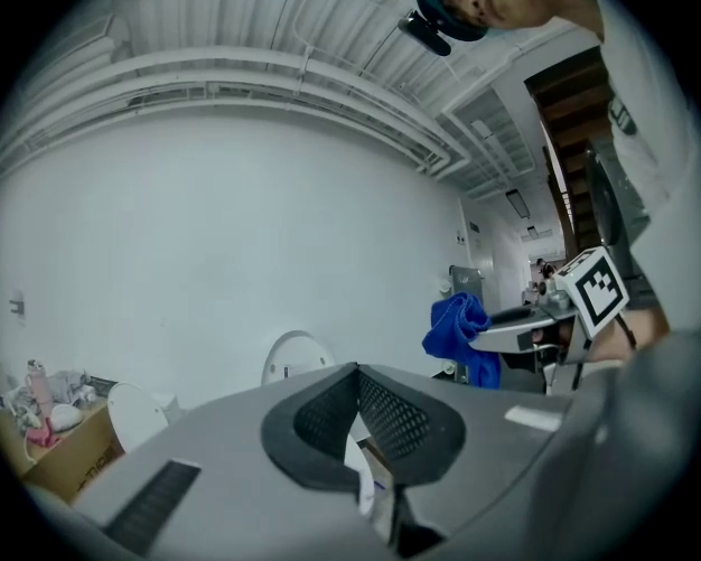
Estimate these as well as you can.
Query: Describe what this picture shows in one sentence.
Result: A fisheye view past a gripper's dark fingers shows a room with a plain wall, exposed ceiling pipes, a cardboard box of items at the left, and a person at the right beside another gripper holding a piece of fabric.
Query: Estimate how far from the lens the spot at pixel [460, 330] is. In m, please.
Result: 0.17
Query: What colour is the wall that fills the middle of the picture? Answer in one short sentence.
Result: The wall is white.
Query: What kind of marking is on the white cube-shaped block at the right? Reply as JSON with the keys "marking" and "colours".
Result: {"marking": "square fiducial tag pattern", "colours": ["black", "white"]}
